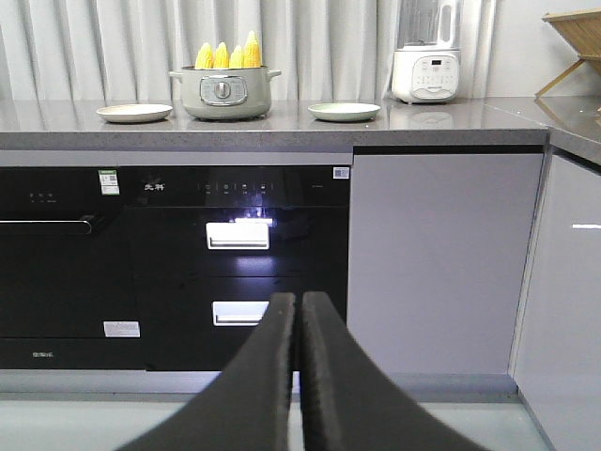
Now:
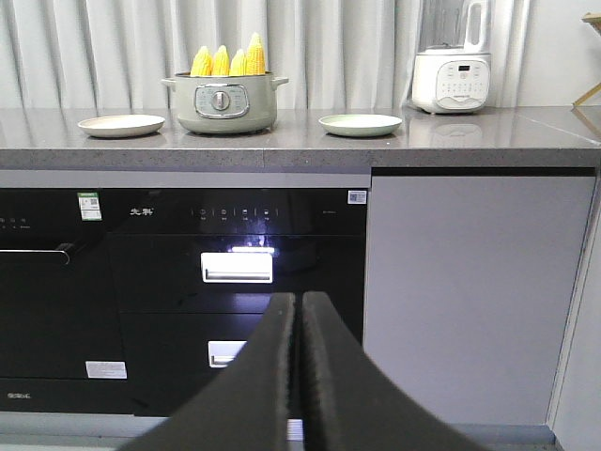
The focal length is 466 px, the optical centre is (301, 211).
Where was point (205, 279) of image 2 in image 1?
[209, 246]
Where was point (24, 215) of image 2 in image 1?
[51, 191]
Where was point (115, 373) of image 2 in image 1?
[130, 332]
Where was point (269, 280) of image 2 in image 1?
[266, 247]
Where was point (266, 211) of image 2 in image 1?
[262, 186]
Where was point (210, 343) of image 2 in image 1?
[215, 303]
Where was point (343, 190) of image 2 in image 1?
[329, 167]
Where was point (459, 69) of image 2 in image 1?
[432, 63]
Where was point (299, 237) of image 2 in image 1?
[291, 208]
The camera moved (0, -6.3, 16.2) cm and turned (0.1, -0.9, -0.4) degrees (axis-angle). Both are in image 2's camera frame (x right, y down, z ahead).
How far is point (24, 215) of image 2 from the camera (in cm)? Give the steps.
Same point in image 1: (51, 191)
Lens distortion: small
Without the rotation = (51, 191) rotated by (-0.1, 0.9, 0.4) degrees = (61, 190)
Shift in x = 61 - 24 = 37 px
Pixels from centre = 61 - 301 = -240 px
Depth = (focal length * move right - pixels from centre * move ahead) / shift = (466 * 0 - (-240) * 16.2) / 37 = (0 - (-3888)) / 37 = 3888 / 37 = 105.1 cm
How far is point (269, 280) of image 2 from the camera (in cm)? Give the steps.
Same point in image 1: (266, 247)
Lens distortion: small
Without the rotation = (266, 247) rotated by (-0.1, 0.9, 0.4) degrees = (273, 248)
Shift in y = 248 - 280 = -32 px
Pixels from centre = 248 - 211 = 37 px
Depth = (focal length * move down - pixels from centre * move ahead) / shift = (466 * (-6.3) - 37 * 16.2) / (-32) = (-2935.8 - 599.4) / (-32) = -3535.2 / (-32) = 110.5 cm
